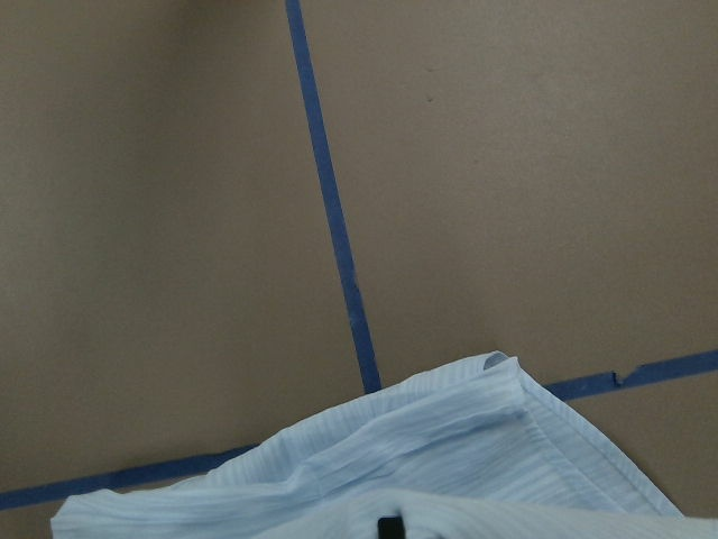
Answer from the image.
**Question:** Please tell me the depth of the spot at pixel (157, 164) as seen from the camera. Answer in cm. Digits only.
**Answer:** 34.8

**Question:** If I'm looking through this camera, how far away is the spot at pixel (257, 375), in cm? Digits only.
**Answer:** 30.1

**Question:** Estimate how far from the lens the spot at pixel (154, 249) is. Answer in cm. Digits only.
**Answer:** 33.3

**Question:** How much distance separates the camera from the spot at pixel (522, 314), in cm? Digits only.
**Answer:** 28.3

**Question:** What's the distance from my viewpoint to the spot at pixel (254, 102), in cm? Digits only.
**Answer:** 34.6

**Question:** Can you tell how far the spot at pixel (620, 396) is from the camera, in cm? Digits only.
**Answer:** 26.4

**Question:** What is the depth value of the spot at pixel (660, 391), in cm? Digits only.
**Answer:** 26.1

